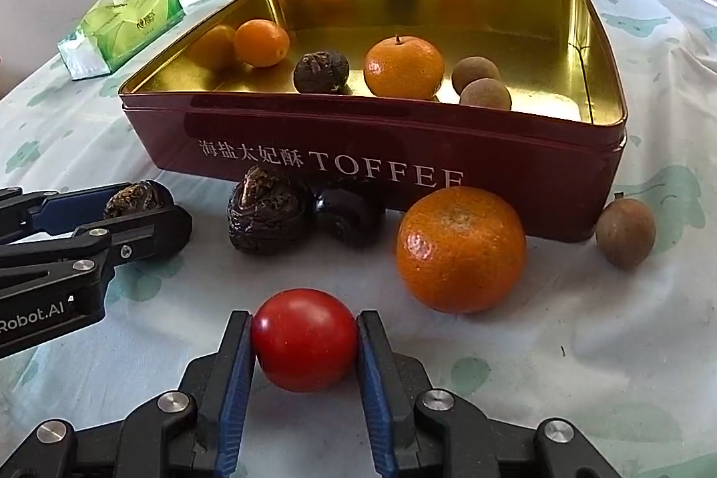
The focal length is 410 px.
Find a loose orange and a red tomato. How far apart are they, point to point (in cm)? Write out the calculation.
Loose orange: at (462, 248), depth ≈ 10.8 cm
Red tomato: at (305, 348), depth ≈ 10.4 cm
Offset across the image ≈ 5.0 cm
Depth offset = 10.8 - 10.4 = 0.4 cm
Straight-line distance = √(offset across the image² + depth offset²) = √(5.0² + 0.4²) = 5.0 cm
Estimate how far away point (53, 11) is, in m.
1.132
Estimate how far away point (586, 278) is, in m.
0.117
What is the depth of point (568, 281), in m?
0.119
